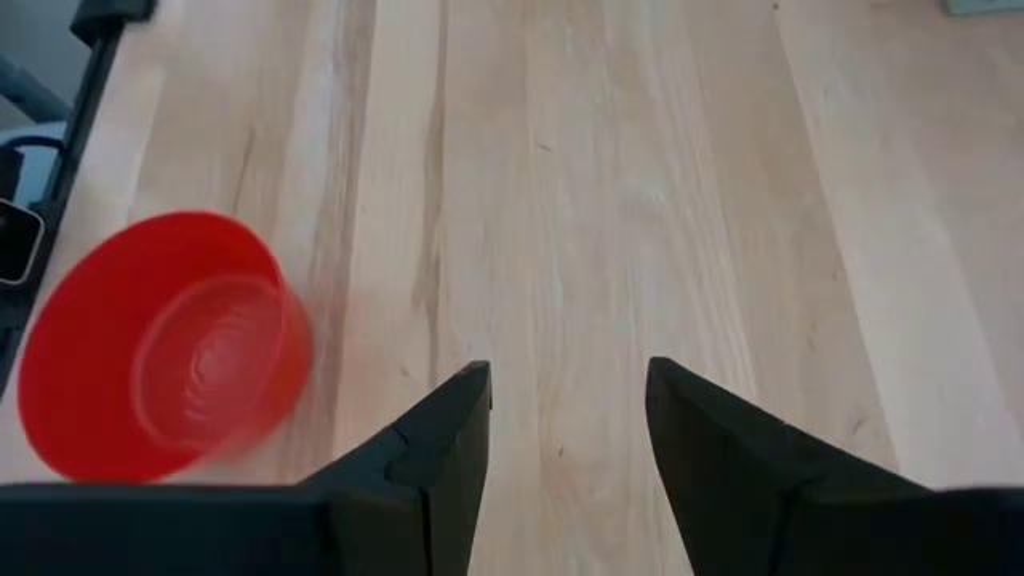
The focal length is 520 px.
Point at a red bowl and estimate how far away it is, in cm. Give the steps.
Pixel: (168, 349)
Edges: (114, 235), (196, 457)
Size in the image = √((196 − 114)² + (457 − 235)²) = 237 px
Physical size ≈ 11.0 cm
Depth = focal length × physical size / size in the image = 520 × 11.0 / 237 = 24.1 cm
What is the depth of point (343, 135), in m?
0.305
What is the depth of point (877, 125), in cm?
25.8
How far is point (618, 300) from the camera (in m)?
0.247
